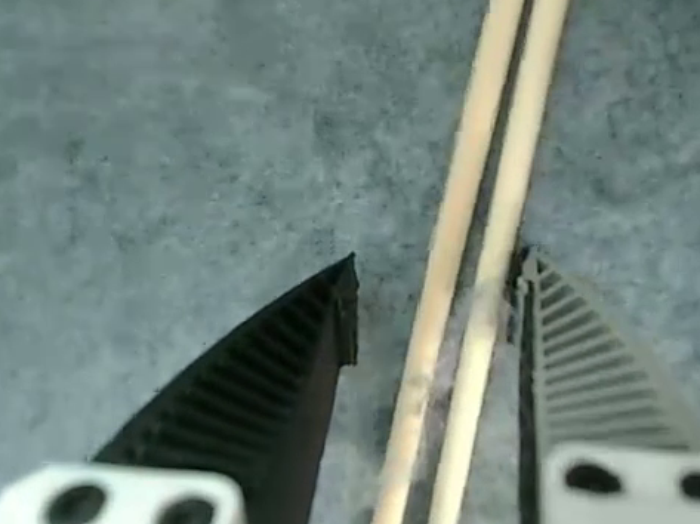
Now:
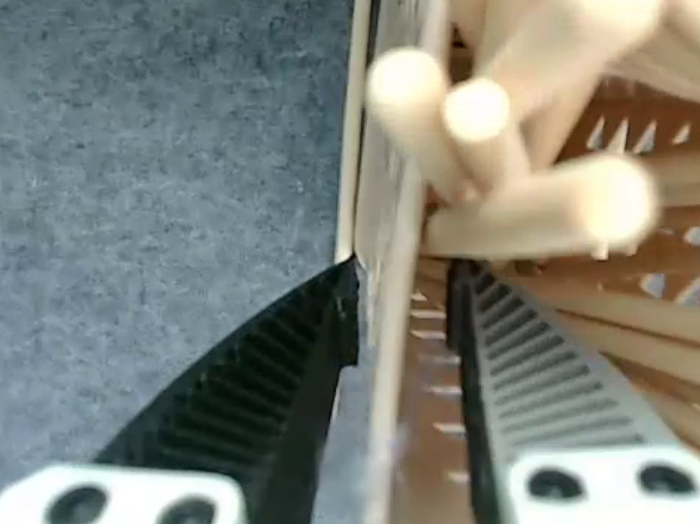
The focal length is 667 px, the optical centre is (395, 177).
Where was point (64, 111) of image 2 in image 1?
hidden
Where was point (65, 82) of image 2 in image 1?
hidden
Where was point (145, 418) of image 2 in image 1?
on the gripper
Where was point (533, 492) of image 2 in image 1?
on the gripper
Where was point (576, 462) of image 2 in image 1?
on the gripper
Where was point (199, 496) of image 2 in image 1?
on the gripper
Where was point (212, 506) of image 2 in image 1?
on the gripper
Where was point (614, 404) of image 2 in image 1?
on the gripper
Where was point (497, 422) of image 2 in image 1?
on the gripper
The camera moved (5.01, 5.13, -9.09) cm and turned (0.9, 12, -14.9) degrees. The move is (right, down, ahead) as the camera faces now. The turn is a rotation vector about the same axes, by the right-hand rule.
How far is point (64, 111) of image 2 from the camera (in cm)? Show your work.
In image 1: hidden, so can't triangulate
Depth by eye ≈ 21.8 cm
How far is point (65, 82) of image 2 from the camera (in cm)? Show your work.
In image 1: hidden, so can't triangulate
Depth by eye ≈ 21.7 cm
